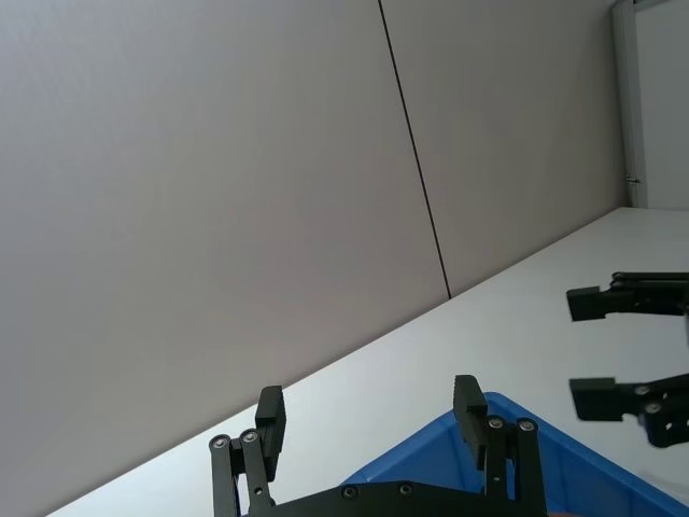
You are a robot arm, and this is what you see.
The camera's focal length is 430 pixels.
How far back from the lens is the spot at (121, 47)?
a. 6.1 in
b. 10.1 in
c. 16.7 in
c
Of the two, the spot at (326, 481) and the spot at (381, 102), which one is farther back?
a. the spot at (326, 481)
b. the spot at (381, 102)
b
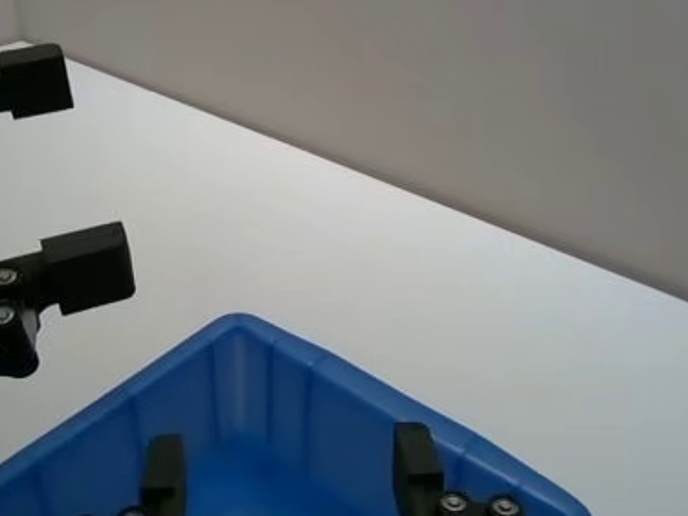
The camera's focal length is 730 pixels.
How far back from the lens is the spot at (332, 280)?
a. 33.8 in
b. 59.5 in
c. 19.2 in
c
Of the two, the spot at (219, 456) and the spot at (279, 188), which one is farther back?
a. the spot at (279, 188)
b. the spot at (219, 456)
a
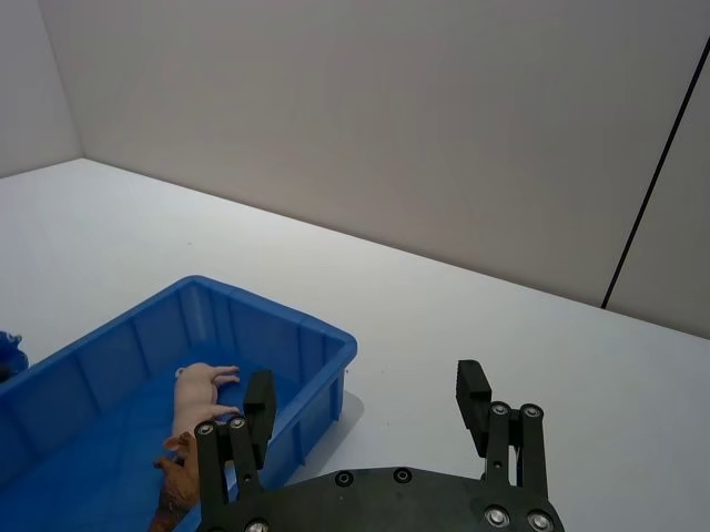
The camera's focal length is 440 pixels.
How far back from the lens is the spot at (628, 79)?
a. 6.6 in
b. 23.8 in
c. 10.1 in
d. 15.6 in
d
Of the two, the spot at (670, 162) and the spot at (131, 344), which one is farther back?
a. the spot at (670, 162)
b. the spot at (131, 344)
a
